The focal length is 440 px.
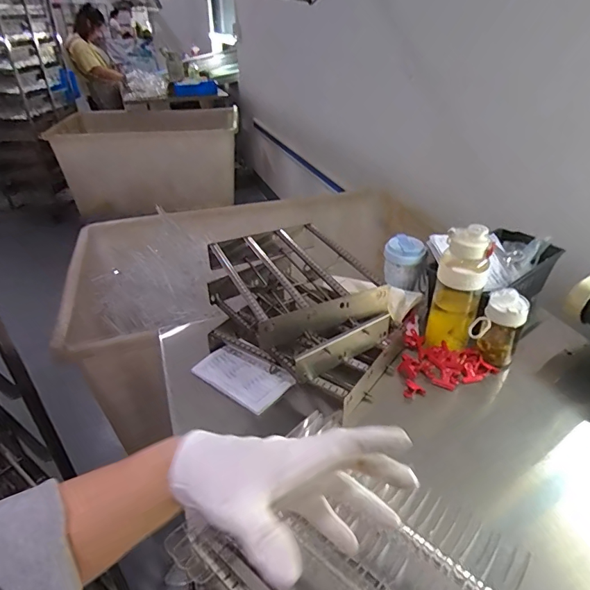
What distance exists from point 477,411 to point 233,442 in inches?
28.55

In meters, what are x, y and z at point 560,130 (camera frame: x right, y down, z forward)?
(1.209, -0.748, 1.997)

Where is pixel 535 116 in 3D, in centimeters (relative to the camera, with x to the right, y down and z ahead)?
(110.9, -82.1, 202.1)

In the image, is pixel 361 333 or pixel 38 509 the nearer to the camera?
pixel 38 509

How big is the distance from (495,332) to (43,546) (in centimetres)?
79.8

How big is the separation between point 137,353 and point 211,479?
864 mm

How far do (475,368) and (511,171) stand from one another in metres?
1.72

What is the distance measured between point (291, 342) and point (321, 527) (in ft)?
1.51

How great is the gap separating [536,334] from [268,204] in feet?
3.68

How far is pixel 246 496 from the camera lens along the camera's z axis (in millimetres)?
269

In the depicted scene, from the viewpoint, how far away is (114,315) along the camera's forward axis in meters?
1.30

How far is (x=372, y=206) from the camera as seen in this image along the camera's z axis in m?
1.89

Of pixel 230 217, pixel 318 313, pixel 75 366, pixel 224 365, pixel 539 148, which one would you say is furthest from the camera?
pixel 539 148

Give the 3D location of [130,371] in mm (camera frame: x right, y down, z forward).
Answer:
(-423, 195, 1125)

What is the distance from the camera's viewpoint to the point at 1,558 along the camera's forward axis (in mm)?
298

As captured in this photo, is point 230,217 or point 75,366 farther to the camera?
point 230,217

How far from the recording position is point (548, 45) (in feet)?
6.13

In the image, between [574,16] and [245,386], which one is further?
[574,16]

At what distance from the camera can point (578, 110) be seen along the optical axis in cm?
191.3

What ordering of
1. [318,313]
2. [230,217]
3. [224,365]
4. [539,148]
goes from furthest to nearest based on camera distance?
[539,148] → [230,217] → [224,365] → [318,313]

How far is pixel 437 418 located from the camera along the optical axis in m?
0.91

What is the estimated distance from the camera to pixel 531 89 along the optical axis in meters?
1.97

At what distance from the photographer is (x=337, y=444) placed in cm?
29.4
